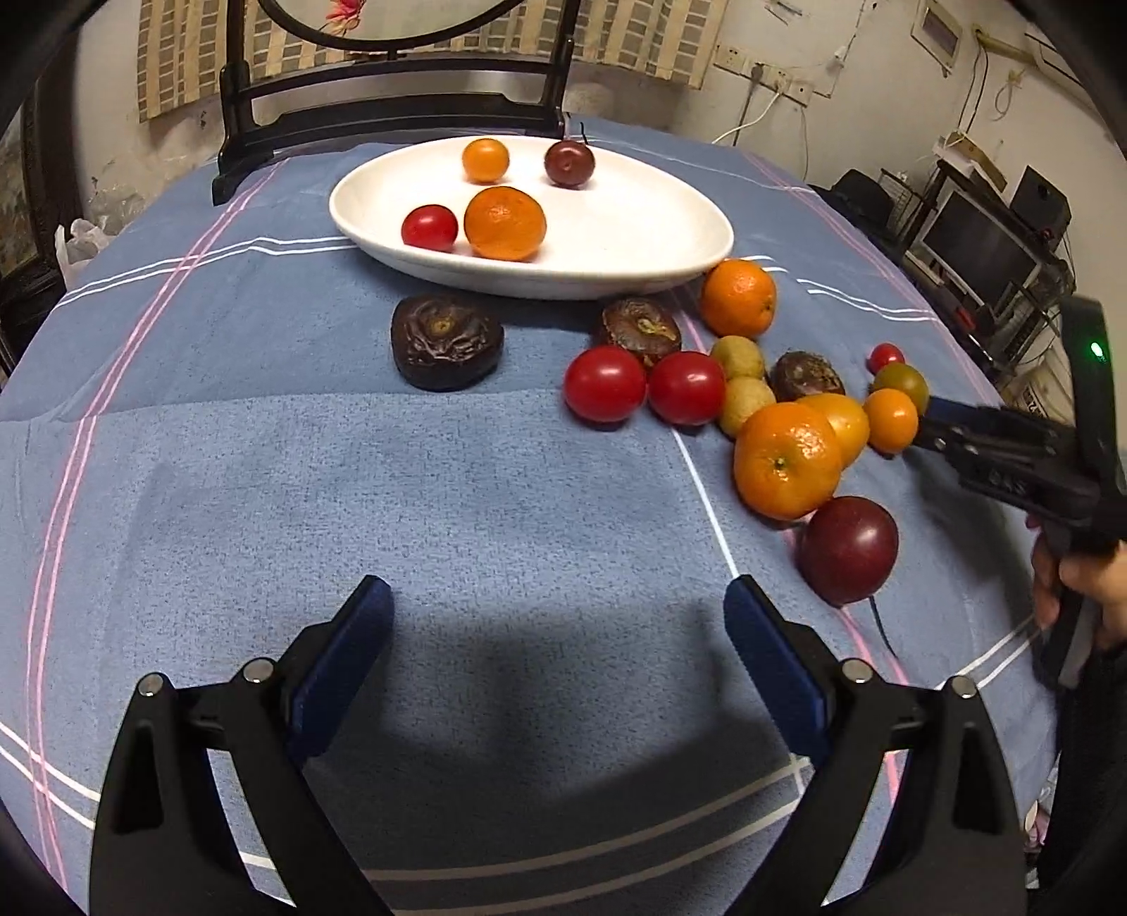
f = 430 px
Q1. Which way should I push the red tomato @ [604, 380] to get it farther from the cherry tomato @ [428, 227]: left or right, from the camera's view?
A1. Right.

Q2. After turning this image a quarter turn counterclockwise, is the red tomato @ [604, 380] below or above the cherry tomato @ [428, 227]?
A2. Above.

